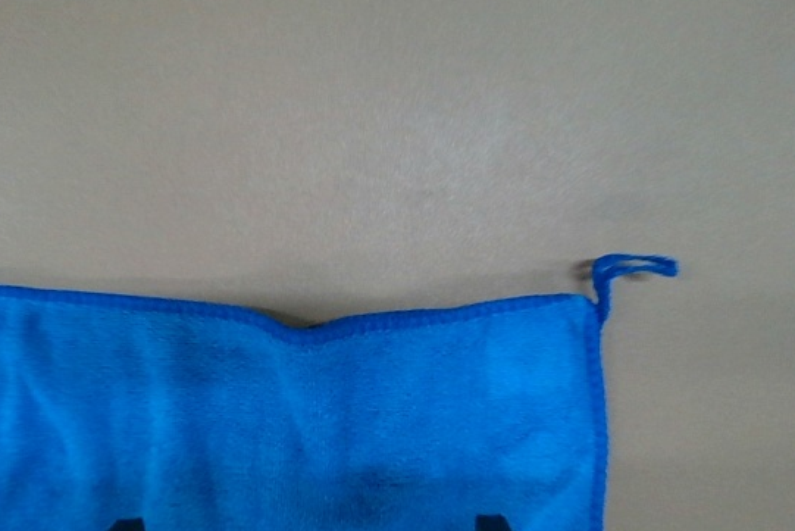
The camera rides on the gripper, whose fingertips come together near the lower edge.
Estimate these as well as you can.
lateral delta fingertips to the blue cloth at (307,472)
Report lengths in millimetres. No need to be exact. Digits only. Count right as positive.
-4
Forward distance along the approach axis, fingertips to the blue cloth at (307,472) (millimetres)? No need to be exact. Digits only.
45
